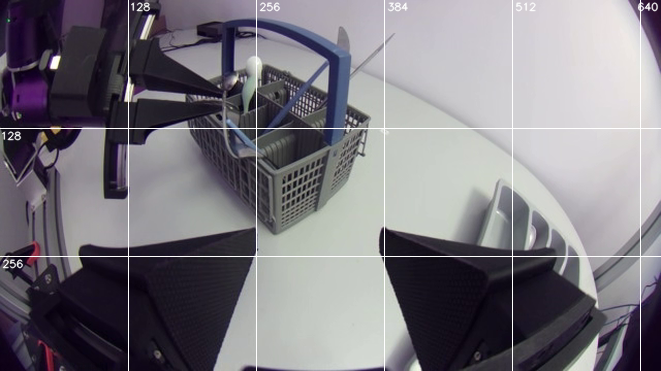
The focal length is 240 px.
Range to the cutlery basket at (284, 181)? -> 21.7 cm
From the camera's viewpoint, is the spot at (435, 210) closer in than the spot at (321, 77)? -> yes
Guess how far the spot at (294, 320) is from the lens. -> 21.2 cm
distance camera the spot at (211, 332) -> 6.0 cm
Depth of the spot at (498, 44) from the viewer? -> 40.5 cm
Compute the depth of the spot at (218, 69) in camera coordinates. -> 61.3 cm
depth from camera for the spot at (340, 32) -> 27.3 cm
